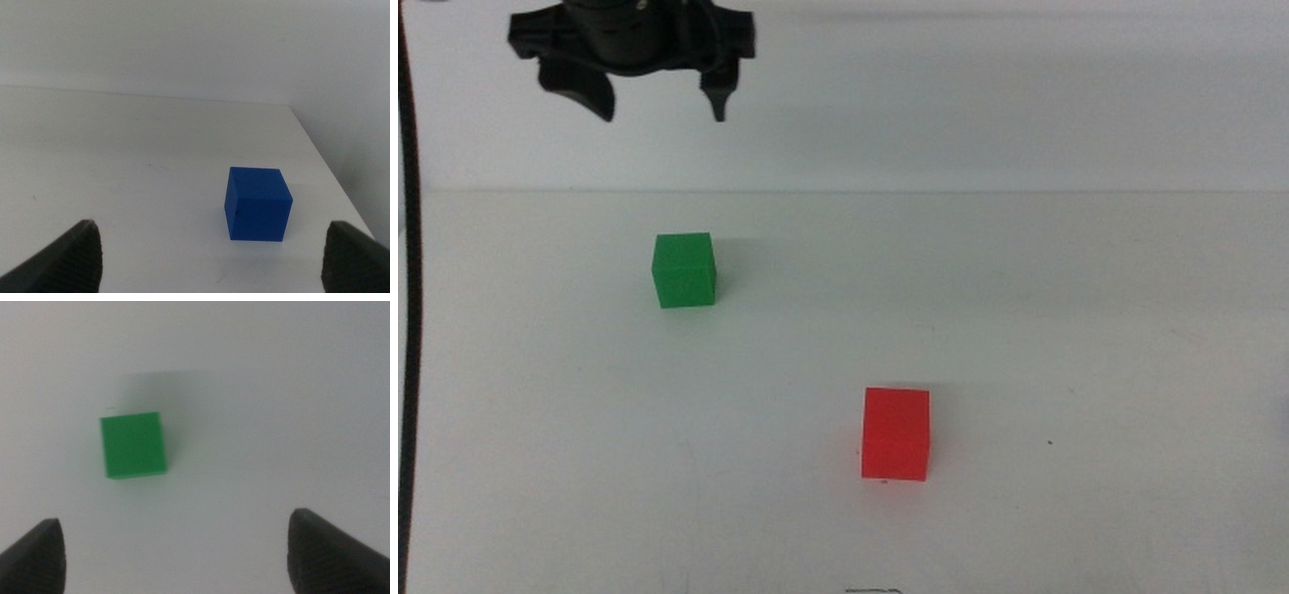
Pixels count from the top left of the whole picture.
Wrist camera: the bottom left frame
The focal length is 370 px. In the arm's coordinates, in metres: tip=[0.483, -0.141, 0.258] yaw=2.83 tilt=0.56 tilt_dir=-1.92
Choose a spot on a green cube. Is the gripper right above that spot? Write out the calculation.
Green cube: pixel (134, 445)
Spot straight below the gripper: (173, 523)
Error right in the picture ≈ -0.029 m
Error up in the picture ≈ 0.063 m
Picture right, in the arm's axes = (cos(yaw), sin(yaw)) = (cos(2.83), sin(2.83)) = (-0.952, 0.307)
Picture up, in the arm's axes = (-sin(yaw), cos(yaw)) = (-0.307, -0.952)
Move = error right × picture right + error up × picture up = -0.029 × (-0.952, 0.307) + 0.063 × (-0.307, -0.952) = (0.008, -0.069) m
Goal = tip + move = (0.483, -0.141) + (0.008, -0.069) = (0.491, -0.210) m
Length of the move = √(0.008² + (-0.069)²) = 0.069 m
Lined up (within 0.02 m)? 0.069 ≥ 0.02, so no
